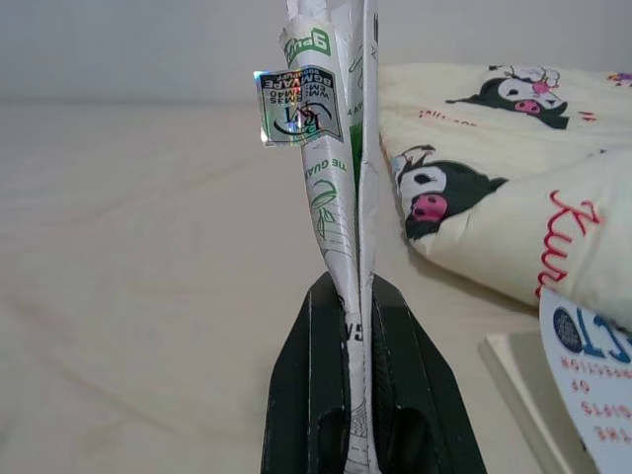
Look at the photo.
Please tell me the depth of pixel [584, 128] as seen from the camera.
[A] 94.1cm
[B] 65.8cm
B
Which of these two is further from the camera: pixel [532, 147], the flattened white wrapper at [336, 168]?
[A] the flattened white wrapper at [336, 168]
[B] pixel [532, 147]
B
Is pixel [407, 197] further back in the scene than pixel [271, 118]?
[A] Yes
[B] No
A
